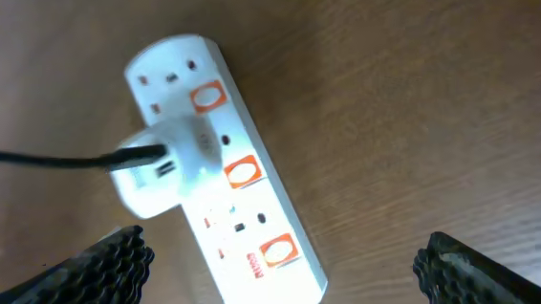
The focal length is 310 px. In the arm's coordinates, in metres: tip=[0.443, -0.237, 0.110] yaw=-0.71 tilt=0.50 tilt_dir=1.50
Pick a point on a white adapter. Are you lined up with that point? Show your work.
White adapter: pixel (215, 175)
Spot straight below the gripper: (342, 178)
Gap right in the picture: about -0.073 m
Gap up in the picture: about 0.005 m
Picture right, in the arm's axes = (cos(yaw), sin(yaw)) = (cos(-0.71), sin(-0.71)) = (0.758, -0.652)
Picture up, in the arm's axes = (-sin(yaw), cos(yaw)) = (0.652, 0.758)
Move = gap right * picture right + gap up * picture up = -0.073 * (0.758, -0.652) + 0.005 * (0.652, 0.758) = (-0.052, 0.051) m
Target = tip + move = (0.443, -0.237) + (-0.052, 0.051) = (0.391, -0.186) m
Distance to move = sqrt((-0.052)^2 + 0.051^2) = 0.073 m
Lined up (within 0.02 m)? 0.073 >= 0.02, so no
